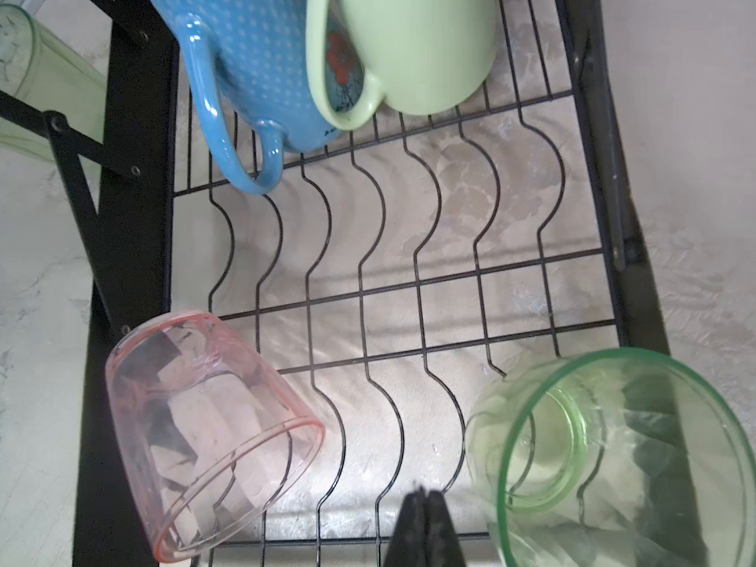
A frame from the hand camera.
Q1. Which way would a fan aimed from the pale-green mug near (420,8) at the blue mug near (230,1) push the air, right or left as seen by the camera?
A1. left

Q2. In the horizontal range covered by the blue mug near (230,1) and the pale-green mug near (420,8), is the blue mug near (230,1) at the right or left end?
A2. left

